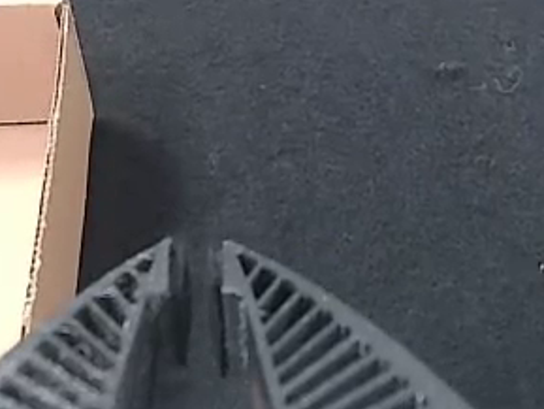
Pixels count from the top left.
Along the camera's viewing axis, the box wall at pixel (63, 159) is 0.21 m out.
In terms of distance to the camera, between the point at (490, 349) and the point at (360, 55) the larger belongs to the point at (360, 55).
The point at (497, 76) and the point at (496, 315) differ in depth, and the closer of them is the point at (496, 315).
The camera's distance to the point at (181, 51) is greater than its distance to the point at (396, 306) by 0.05 m.
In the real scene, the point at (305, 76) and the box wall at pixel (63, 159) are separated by 0.09 m, point to point.
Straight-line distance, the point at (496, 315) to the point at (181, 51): 0.13 m.
